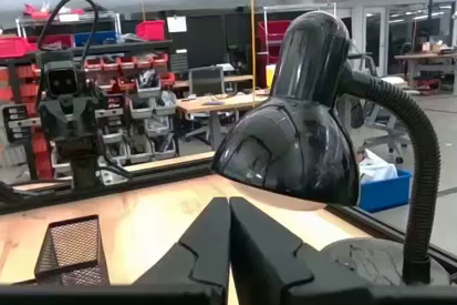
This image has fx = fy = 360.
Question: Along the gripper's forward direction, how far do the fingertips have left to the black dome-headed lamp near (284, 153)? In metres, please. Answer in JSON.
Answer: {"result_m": 0.144}

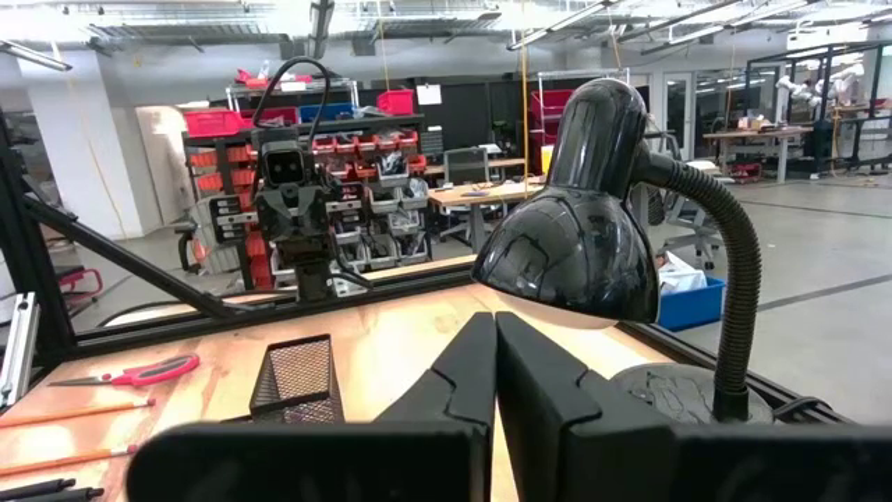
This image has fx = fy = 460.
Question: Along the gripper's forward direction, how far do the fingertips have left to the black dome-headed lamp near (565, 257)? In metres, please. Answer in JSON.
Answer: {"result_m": 0.144}

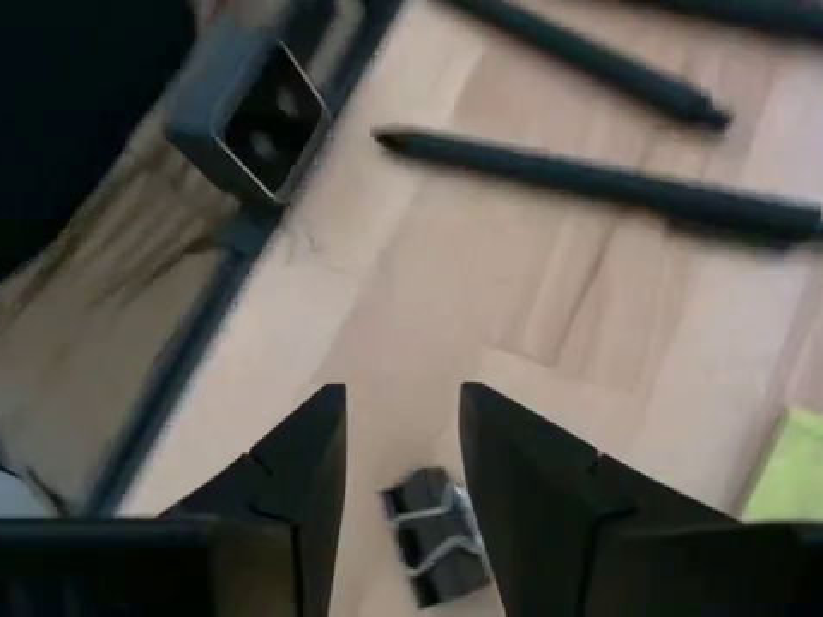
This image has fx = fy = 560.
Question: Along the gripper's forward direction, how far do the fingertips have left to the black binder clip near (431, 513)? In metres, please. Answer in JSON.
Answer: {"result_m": 0.028}

